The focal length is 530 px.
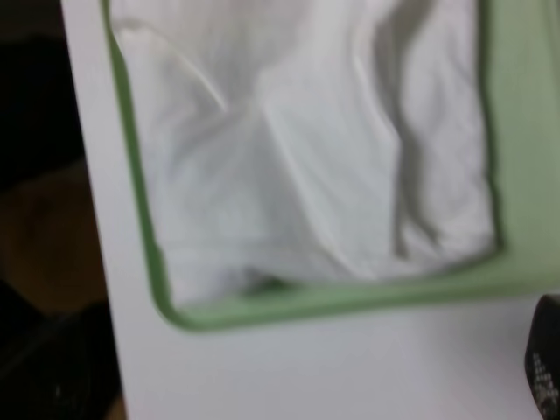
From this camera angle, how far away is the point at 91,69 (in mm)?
359

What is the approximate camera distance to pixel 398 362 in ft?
0.96

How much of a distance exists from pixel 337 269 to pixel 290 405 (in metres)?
0.09

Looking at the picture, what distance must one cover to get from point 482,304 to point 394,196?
73mm

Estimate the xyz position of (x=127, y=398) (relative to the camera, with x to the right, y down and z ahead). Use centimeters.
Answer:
(-10.0, 12.6, 35.4)

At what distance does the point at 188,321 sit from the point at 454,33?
22.6 centimetres

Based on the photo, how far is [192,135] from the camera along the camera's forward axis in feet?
1.04

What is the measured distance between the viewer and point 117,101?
13.92 inches

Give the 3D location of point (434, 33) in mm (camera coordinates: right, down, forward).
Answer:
(79, -89, 275)

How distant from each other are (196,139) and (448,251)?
15.5cm

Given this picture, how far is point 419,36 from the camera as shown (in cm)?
27.9

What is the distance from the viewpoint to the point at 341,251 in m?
0.29

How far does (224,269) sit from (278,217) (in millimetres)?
46

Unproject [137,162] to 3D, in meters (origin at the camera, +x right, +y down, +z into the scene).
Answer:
(-0.093, -0.030, 0.352)

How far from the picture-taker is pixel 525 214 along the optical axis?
10.81 inches

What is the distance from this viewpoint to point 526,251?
0.28 meters

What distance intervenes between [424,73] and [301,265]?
120mm

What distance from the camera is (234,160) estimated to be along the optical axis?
1.008 ft
